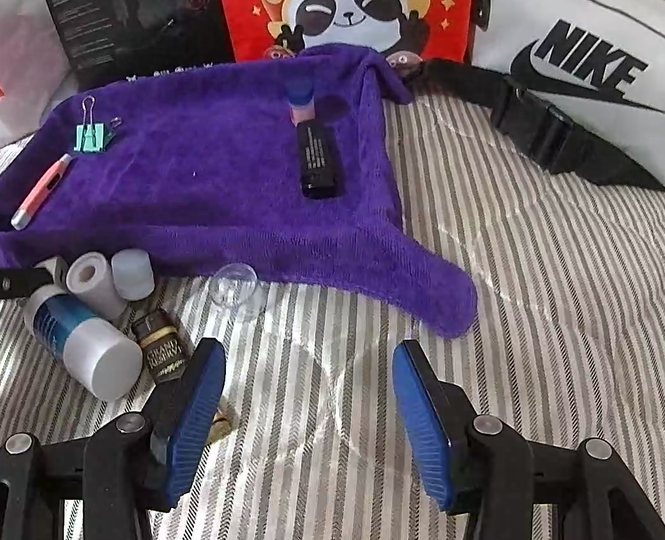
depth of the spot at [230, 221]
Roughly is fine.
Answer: 24 cm from the camera.
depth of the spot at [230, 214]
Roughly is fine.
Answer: 24 cm from the camera.
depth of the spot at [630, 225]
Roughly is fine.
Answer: 22 cm from the camera.
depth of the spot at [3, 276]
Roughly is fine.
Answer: 15 cm from the camera.
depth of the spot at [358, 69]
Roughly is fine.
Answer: 30 cm from the camera.
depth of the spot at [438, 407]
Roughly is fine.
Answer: 9 cm from the camera.
